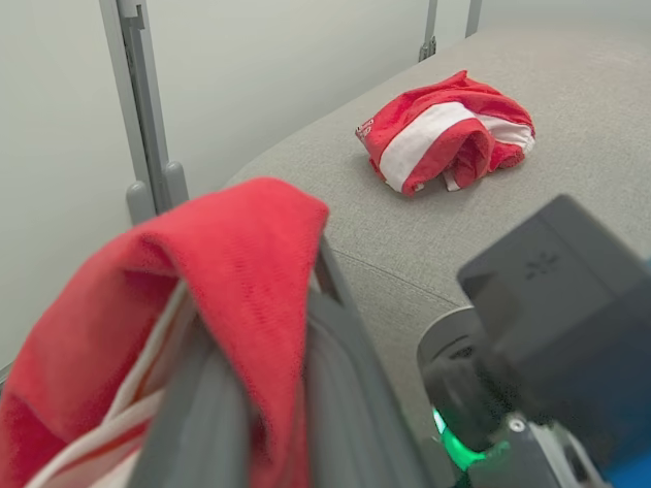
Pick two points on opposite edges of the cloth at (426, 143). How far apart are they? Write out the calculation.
True size ≈ 16.5 cm
Edges: (374, 167), (516, 103)
Size in pixels = √((516 − 374)² + (167 − 103)²) = 156 px
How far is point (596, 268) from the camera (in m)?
0.084
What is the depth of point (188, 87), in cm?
83.5
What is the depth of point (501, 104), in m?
0.521
